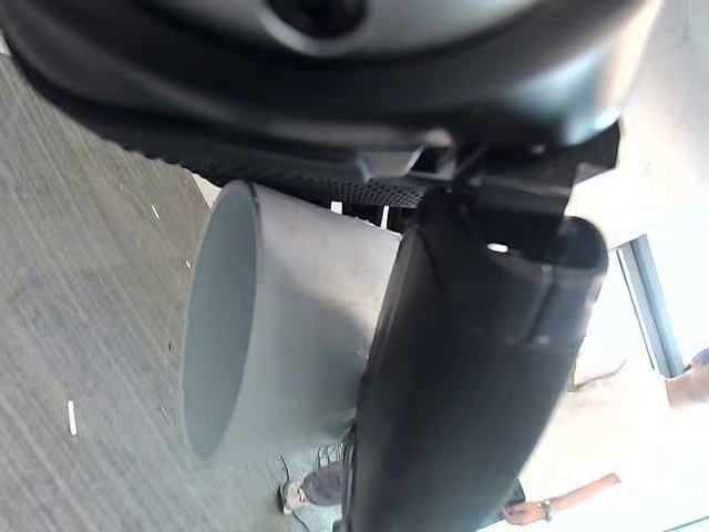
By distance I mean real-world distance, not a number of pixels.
The distance from the spot at pixel [315, 229] to the spot at pixel [113, 18] is 57 mm.
From the viewpoint of this photo, the spot at pixel [396, 358] is 67 mm away.
The spot at pixel [113, 18] sits 38 mm from the camera.
Measured from the camera, the spot at pixel [315, 229] is 91 mm away.
The spot at pixel [277, 446] is at a depth of 89 mm.
As the crow flies, the spot at pixel [396, 358] to the spot at pixel [371, 481] is 32 mm.
The z-distance from the camera to the spot at pixel [393, 175] is 61 mm.
